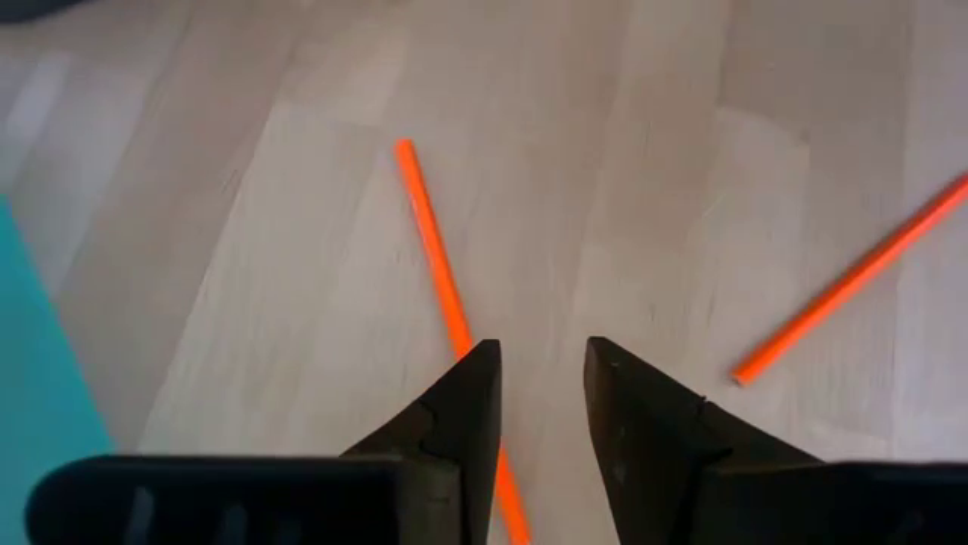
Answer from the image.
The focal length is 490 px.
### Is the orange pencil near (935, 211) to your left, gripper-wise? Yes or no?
no

